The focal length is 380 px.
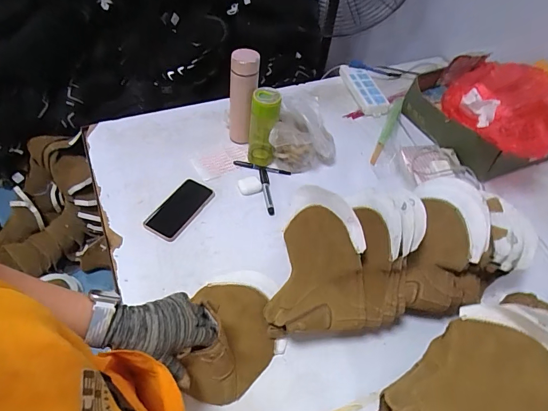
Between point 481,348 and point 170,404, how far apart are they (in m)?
0.42

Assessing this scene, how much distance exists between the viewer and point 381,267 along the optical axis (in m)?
0.64

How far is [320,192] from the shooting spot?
67.7cm

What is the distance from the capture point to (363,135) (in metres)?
1.11

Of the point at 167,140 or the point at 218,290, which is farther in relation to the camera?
the point at 167,140

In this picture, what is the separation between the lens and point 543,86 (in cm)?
108.0

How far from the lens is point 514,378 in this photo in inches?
20.02

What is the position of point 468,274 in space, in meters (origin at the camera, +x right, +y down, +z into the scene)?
(0.348, 0.124, 0.709)

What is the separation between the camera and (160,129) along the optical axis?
103.8 cm

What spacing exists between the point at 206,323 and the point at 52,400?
298mm

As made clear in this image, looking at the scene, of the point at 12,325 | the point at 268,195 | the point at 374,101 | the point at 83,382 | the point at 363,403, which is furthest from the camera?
the point at 374,101

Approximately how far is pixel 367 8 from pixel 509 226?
3.475 feet

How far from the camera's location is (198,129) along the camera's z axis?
105.5cm

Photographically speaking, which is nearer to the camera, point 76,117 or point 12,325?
point 12,325

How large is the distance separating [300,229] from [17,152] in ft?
5.25

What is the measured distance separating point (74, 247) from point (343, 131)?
1.24 metres

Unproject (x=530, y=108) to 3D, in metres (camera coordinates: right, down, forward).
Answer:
(0.641, -0.243, 1.002)

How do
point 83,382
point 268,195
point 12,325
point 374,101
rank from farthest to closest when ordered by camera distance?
1. point 374,101
2. point 268,195
3. point 83,382
4. point 12,325

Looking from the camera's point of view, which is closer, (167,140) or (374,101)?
(167,140)

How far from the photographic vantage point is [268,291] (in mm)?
725

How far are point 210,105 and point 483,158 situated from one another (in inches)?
28.92

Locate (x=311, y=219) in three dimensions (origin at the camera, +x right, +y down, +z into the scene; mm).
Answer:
(66, 26, 695)

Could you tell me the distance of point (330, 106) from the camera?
1176 mm
